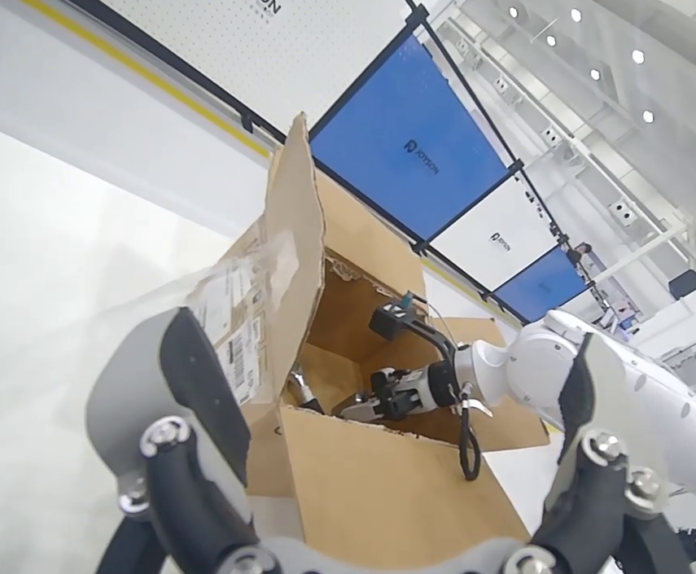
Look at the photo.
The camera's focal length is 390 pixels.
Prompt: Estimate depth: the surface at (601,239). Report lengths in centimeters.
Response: approx. 567.5 centimeters

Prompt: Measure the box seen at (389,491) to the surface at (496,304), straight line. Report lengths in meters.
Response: approx. 4.584 meters

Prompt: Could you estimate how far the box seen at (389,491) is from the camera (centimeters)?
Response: approx. 29.2 centimeters

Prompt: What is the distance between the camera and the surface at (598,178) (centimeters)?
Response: approx. 570.6 centimeters

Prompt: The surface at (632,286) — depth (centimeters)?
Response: approx. 556.8 centimeters

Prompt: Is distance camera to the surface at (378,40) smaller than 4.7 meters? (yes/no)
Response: yes

